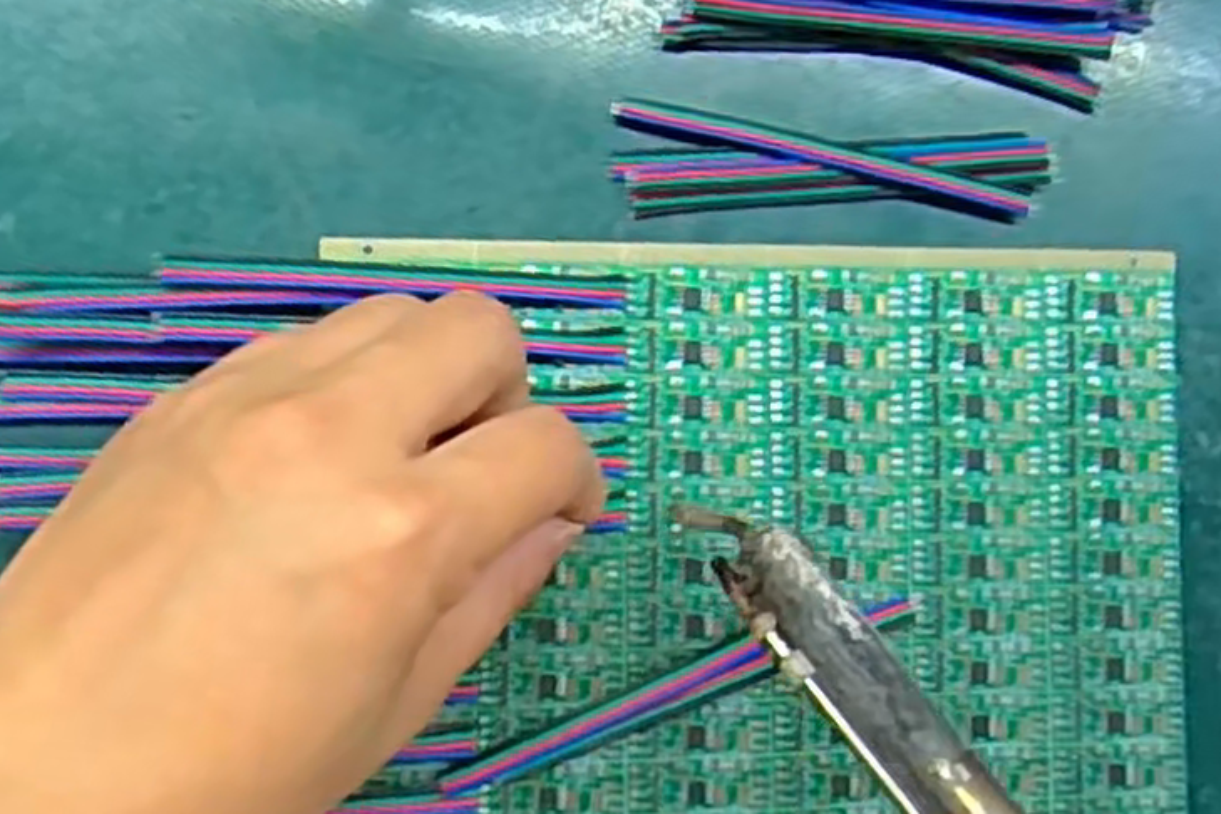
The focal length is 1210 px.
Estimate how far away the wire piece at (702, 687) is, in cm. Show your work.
Endpoints: (437, 788), (895, 599)
True span ~ 10.8 cm
Apparent span = sqrt((895 - 437)**2 + (788 - 599)**2) = 495 px
Depth = focal length * true span / apparent span = 1210 * 10.8 / 495 = 26.4 cm
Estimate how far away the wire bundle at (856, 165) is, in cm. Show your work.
Endpoints: (611, 157), (1051, 162)
True span ~ 9.8 cm
Apparent span = sqrt((1051 - 611)**2 + (162 - 157)**2) = 440 px
Depth = focal length * true span / apparent span = 1210 * 9.8 / 440 = 26.9 cm
